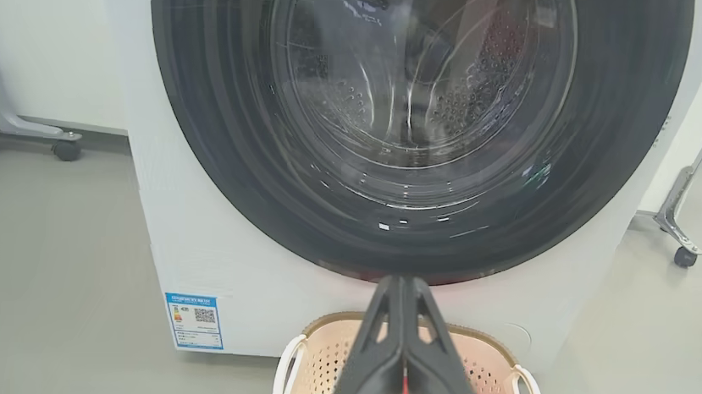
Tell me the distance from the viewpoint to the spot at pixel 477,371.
Its depth is about 514 millimeters.
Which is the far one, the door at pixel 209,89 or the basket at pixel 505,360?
The basket lies farther out.
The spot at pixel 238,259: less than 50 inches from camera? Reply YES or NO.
YES
